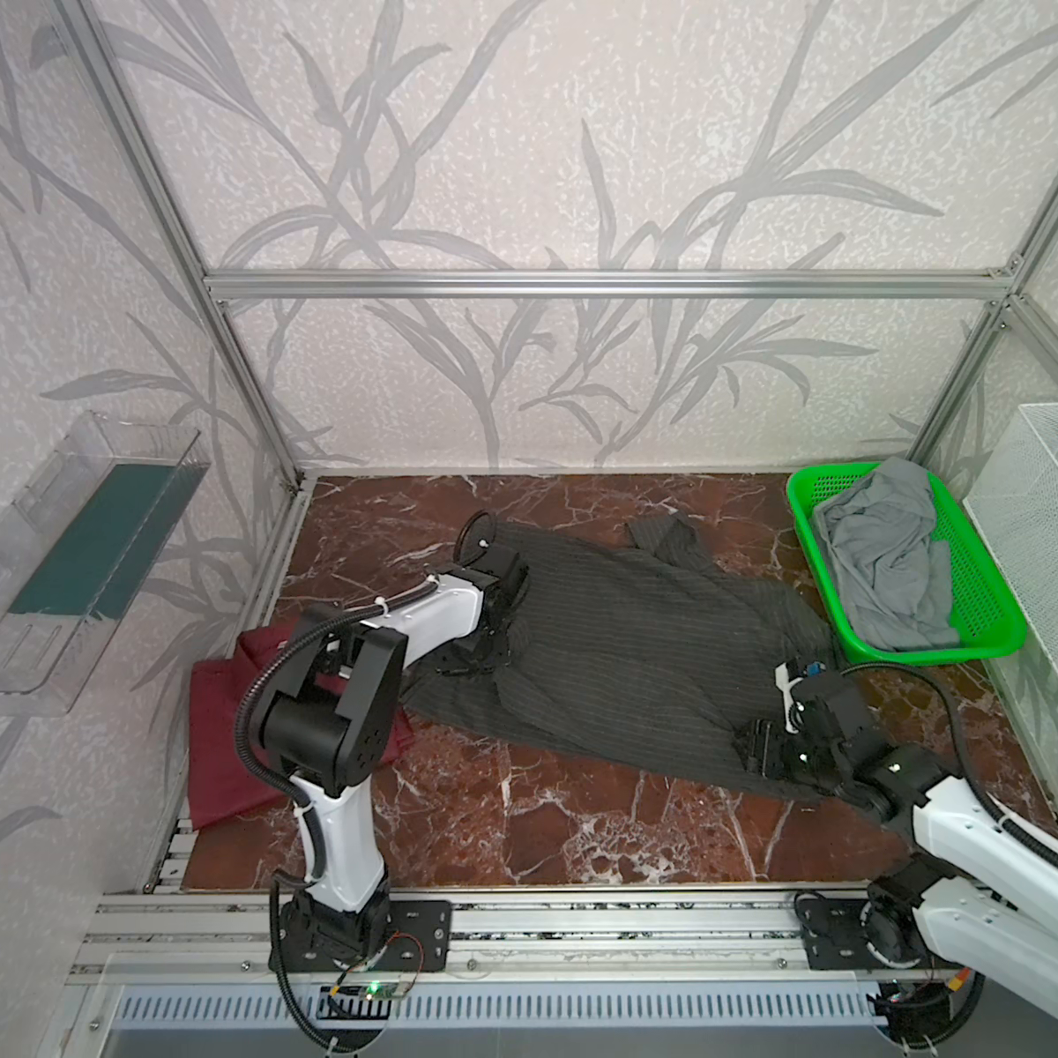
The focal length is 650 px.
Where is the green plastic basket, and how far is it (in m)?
(990, 619), 0.971 m
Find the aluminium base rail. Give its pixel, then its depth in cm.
(114, 936), 77.1 cm
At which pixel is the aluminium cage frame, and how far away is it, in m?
(219, 289), 0.964 m
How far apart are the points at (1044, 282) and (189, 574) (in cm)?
133.2
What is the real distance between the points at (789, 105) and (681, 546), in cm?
64.9
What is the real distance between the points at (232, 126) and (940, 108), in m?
0.896
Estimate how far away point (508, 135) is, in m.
0.837
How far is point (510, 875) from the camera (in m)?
0.805
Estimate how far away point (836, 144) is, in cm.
84.7
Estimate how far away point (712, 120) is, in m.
0.828
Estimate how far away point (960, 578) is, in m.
1.038
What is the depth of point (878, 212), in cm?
91.8
